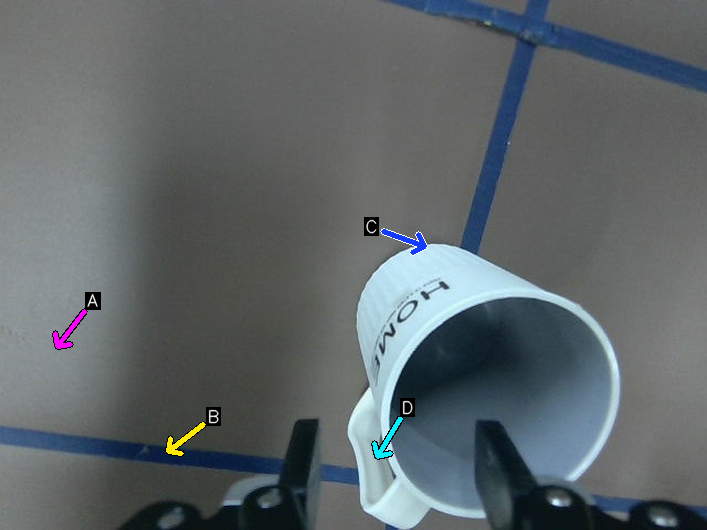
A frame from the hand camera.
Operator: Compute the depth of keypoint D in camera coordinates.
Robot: Roughly 22.8 cm
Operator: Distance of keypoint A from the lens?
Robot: Roughly 25.0 cm
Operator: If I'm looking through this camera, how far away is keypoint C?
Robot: Roughly 25.7 cm
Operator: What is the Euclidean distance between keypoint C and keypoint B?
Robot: Roughly 17.1 cm
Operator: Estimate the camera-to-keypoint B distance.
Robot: Roughly 26.8 cm
